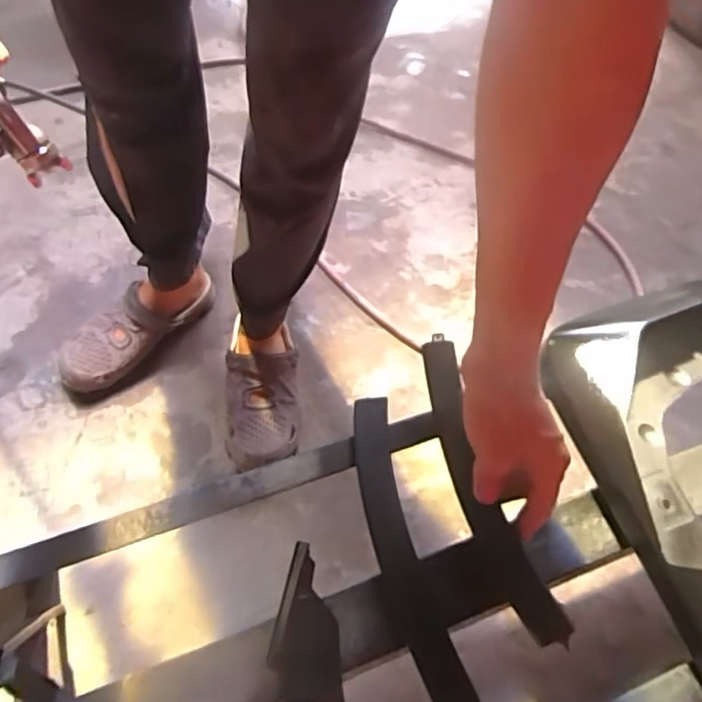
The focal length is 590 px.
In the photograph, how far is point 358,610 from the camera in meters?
0.472

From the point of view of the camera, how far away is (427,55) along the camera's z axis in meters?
1.344

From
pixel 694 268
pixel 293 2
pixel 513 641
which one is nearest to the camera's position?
pixel 293 2

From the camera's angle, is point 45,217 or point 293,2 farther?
point 45,217

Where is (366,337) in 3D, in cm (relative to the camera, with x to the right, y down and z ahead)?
(2.3, -2.5, 98.7)

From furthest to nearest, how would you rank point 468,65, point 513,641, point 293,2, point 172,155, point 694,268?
1. point 468,65
2. point 694,268
3. point 513,641
4. point 172,155
5. point 293,2

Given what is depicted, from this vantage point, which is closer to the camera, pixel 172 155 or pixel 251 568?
pixel 172 155

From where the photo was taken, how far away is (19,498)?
0.791m

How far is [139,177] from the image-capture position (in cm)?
67.7

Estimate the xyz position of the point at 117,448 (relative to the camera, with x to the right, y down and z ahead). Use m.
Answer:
(-0.330, 0.135, 0.839)

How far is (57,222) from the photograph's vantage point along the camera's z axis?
0.993 m

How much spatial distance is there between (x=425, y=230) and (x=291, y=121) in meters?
0.638

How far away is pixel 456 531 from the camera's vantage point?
847 mm

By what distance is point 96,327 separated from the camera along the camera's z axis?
0.892m

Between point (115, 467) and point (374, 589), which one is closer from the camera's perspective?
point (374, 589)

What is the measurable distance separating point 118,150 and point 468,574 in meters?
0.558

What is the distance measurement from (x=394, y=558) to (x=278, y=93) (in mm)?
411

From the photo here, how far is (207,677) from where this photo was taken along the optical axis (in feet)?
1.427

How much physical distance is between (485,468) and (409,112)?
97.0cm

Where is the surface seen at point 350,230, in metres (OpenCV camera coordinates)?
(-0.003, -0.224, 1.080)

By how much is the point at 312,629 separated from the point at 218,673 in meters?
0.070

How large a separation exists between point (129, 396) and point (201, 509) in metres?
0.457

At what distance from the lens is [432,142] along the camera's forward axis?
3.984ft
